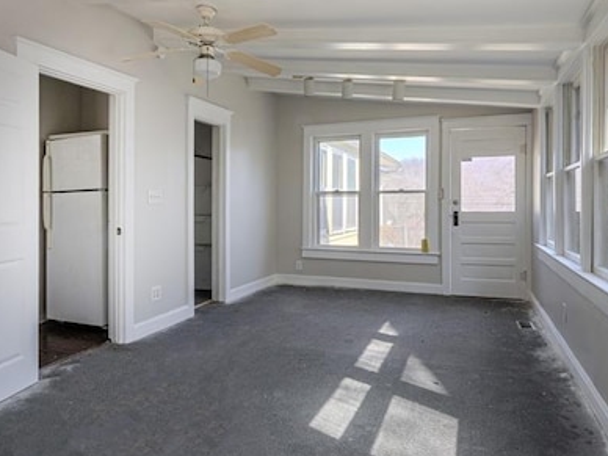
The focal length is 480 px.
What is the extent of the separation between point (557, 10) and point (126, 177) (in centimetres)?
329

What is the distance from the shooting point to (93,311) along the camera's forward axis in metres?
4.14

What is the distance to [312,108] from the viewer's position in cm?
635

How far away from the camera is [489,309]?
5148mm

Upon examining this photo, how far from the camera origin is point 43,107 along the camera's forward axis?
4.35m

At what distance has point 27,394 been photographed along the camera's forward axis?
2.83 meters

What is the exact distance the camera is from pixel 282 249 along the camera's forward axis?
21.7 ft

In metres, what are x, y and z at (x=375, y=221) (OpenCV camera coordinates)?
(0.92, -0.09, 6.23)

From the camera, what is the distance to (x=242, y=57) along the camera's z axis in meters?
3.21

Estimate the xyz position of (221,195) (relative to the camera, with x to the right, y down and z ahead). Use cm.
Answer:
(-93, -38, 531)

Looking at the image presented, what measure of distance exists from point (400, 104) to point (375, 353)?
3.47 m

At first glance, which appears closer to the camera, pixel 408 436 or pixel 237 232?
pixel 408 436

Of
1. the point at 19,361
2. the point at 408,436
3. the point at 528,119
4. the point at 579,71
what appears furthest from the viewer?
the point at 528,119

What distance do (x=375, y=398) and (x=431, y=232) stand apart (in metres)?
3.42

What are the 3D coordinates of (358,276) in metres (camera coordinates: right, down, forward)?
(0.70, 0.62, 6.29)

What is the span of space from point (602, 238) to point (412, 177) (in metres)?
3.16

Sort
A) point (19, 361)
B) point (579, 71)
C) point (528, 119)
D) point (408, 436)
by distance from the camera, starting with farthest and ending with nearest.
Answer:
point (528, 119)
point (579, 71)
point (19, 361)
point (408, 436)

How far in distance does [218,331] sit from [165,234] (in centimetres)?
99

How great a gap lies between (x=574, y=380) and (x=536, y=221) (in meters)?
2.54

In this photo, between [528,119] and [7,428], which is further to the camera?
[528,119]

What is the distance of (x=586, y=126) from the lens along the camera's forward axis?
3135 mm

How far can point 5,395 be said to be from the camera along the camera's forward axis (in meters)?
2.74

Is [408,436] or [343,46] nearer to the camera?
[408,436]
